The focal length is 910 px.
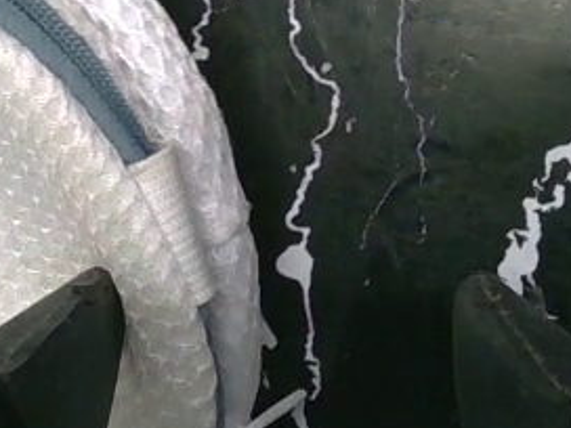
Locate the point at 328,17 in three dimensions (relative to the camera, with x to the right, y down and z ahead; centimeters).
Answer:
(0.8, -3.5, 16.0)

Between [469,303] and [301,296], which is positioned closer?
[469,303]

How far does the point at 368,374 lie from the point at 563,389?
79mm

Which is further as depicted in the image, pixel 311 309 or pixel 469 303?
pixel 311 309

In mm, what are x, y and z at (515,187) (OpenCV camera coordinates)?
(39, -5, 154)

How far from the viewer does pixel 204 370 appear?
0.141 metres

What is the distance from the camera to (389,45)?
15.7 cm

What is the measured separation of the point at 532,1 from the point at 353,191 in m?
0.045

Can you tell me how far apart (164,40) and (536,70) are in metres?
0.061

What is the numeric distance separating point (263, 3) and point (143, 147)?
0.139 feet

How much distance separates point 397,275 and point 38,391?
76mm

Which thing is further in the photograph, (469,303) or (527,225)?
(527,225)

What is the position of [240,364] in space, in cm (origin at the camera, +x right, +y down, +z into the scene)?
(-0.7, 2.5, 15.2)

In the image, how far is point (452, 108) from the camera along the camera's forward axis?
0.155m

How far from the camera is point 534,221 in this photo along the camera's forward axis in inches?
6.06

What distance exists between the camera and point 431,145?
0.157m

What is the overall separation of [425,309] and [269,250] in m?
0.031

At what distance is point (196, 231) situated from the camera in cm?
14.1

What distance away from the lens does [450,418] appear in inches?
6.49

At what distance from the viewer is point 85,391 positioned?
12.7 cm

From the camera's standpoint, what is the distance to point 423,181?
15.9cm
